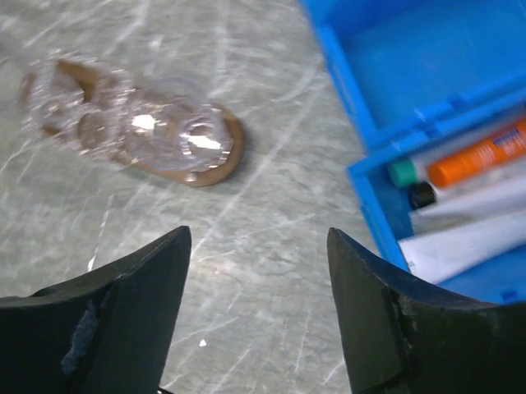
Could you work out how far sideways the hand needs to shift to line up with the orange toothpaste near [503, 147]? 23.3 cm to the right
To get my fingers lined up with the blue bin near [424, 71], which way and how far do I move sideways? 18.1 cm to the right
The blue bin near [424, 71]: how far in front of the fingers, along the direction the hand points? Approximately 26.3 cm
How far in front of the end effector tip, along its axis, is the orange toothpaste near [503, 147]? Approximately 15.7 cm
